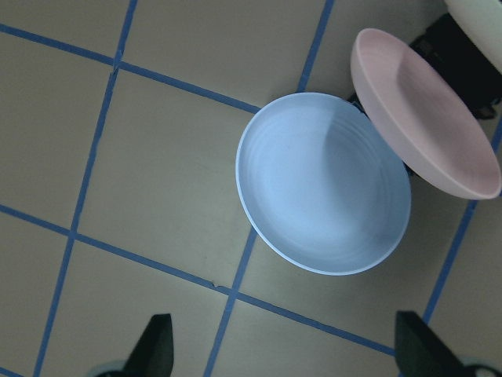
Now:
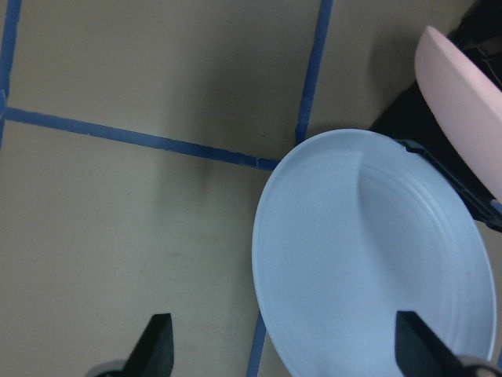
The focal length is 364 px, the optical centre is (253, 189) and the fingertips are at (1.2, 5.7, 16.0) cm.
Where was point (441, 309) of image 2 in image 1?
[369, 224]
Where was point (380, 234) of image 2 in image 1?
[336, 168]
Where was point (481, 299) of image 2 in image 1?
[398, 224]
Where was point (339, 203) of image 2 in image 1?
[310, 142]
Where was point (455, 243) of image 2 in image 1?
[392, 186]
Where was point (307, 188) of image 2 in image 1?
[288, 128]
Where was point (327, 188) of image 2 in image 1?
[303, 131]
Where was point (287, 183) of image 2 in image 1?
[273, 122]
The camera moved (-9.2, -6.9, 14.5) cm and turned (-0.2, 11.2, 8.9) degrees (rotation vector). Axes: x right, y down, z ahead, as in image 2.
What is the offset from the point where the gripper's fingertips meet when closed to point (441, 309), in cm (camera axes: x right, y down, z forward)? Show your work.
Match in image 1: (369, 224)
Lens distortion: small
Without the rotation = (369, 224) rotated by (0.2, -11.2, -8.9) degrees = (298, 209)
Shift in x = 298 - 441 = -143 px
Pixels from centre = 298 - 253 = 45 px
Depth = (focal length * move right - pixels from centre * move ahead) / shift = (364 * (-9.2) - 45 * 14.5) / (-143) = (-3348.8 - 652.5) / (-143) = -4001.3 / (-143) = 28.0 cm
Right of the camera = (x - centre x) * depth / focal length = (441 - 253) * 28.0 / 364 = 14.5 cm
Down from the camera = (y - centre y) * depth / focal length = (309 - 189) * 28.0 / 364 = 9.2 cm
Offset = (right, down, depth) - fingertips = (14.5, 9.2, 28.0) - (1.2, 5.7, 16.0) = (13.3, 3.5, 12.0) cm
Would the fingertips close on that exact spot? no
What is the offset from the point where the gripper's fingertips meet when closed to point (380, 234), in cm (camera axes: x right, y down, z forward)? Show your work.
Match in image 1: (336, 168)
Lens distortion: small
Without the rotation = (336, 168) rotated by (0.2, -11.2, -8.9) degrees = (260, 160)
Shift in x = 260 - 380 = -120 px
Pixels from centre = 260 - 253 = 7 px
Depth = (focal length * move right - pixels from centre * move ahead) / shift = (364 * (-9.2) - 7 * 14.5) / (-120) = (-3348.8 - 101.5) / (-120) = -3450.3 / (-120) = 28.8 cm
Right of the camera = (x - centre x) * depth / focal length = (380 - 253) * 28.8 / 364 = 10.0 cm
Down from the camera = (y - centre y) * depth / focal length = (234 - 189) * 28.8 / 364 = 3.6 cm
Offset = (right, down, depth) - fingertips = (10.0, 3.6, 28.8) - (1.2, 5.7, 16.0) = (8.8, -2.1, 12.8) cm
Would the fingertips close on that exact spot? no
